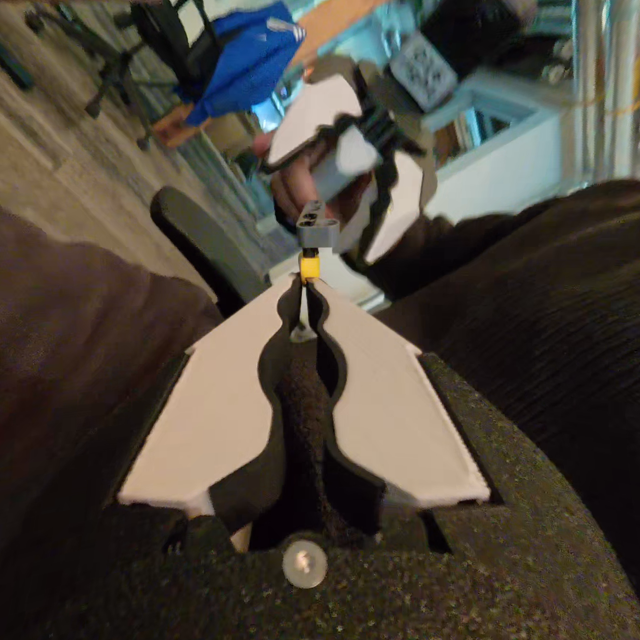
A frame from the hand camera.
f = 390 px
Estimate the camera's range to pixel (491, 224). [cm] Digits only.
39.2
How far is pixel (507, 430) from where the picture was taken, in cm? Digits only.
7.7
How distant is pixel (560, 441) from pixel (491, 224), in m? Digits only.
0.252
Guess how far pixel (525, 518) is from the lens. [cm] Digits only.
6.3
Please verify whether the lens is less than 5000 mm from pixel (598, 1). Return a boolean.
True
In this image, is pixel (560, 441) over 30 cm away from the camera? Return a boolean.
False
